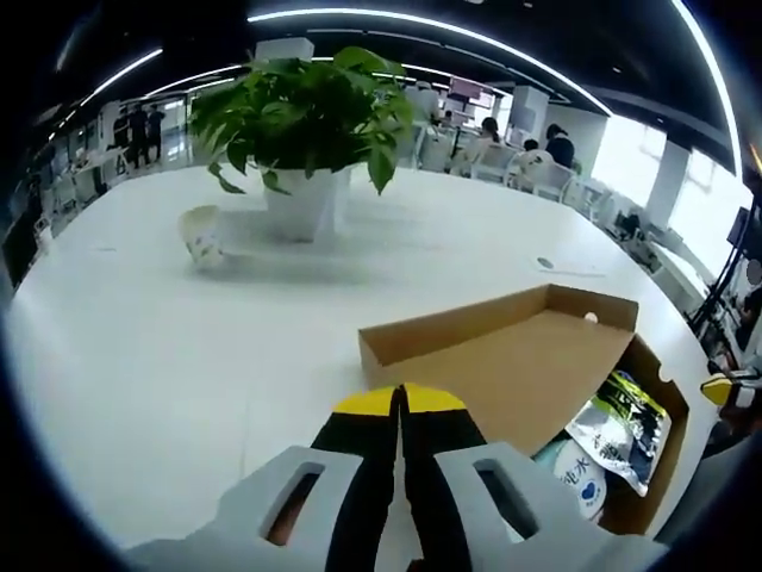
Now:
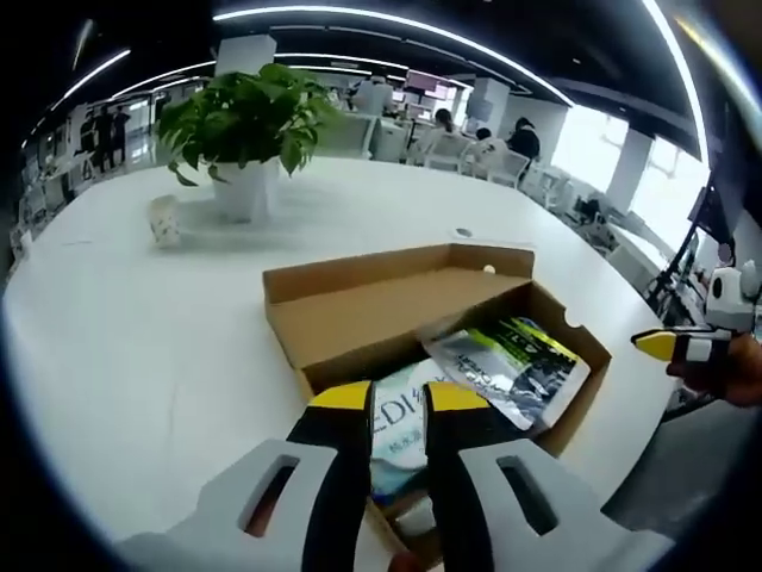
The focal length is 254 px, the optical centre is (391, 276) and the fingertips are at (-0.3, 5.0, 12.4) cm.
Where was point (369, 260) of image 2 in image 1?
[481, 310]
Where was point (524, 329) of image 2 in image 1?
[625, 385]
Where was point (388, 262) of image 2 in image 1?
[497, 311]
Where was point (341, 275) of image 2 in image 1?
[450, 330]
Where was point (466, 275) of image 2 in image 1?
[568, 324]
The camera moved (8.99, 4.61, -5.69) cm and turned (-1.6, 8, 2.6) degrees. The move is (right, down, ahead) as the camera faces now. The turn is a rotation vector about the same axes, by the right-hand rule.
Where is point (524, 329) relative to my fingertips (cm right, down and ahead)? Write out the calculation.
Match in image 1: (625, 385)
Lens distortion: too large to triangulate
Estimated depth: about 27.2 cm
Right of the camera: about 16.0 cm
Down from the camera: about 6.4 cm
From the fingertips = (right, down, depth) - fingertips = (16.0, 6.4, 27.2) - (-0.3, 5.0, 12.4) = (16.3, 1.4, 14.8) cm
If I closed now, would that point be between the fingertips? no
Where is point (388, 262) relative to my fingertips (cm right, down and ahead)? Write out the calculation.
Match in image 1: (497, 311)
Lens distortion: too large to triangulate
Estimated depth: about 35.0 cm
Right of the camera = (x - centre x) * depth / focal length = (388 - 391) * 35.0 / 254 = -0.4 cm
Down from the camera = (y - centre y) * depth / focal length = (262 - 276) * 35.0 / 254 = -1.9 cm
From the fingertips = (right, down, depth) - fingertips = (-0.4, -1.9, 35.0) - (-0.3, 5.0, 12.4) = (-0.1, -6.9, 22.6) cm
If I closed now, would that point be between the fingertips? no
